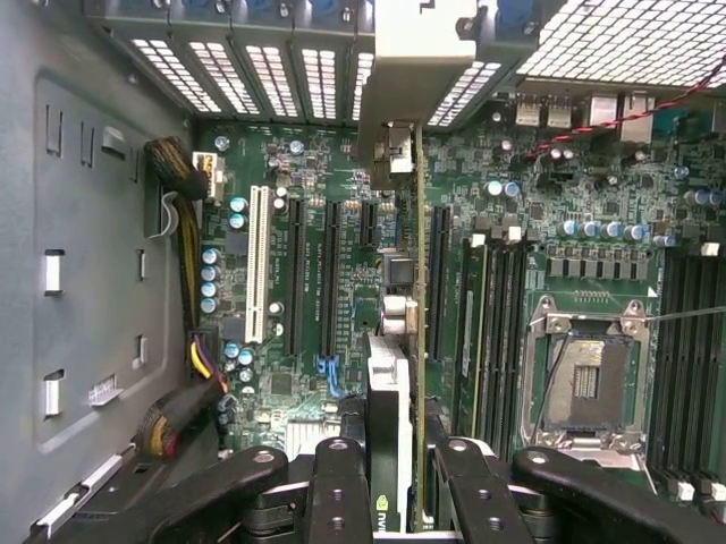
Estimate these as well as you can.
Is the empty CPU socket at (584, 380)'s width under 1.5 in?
No.
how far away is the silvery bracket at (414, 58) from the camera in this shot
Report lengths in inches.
About 3.6 in.
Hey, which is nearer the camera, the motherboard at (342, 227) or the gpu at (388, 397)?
The gpu.
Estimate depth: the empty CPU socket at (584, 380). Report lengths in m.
About 0.268 m.
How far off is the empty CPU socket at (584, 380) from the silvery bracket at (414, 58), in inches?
About 9.5 in.
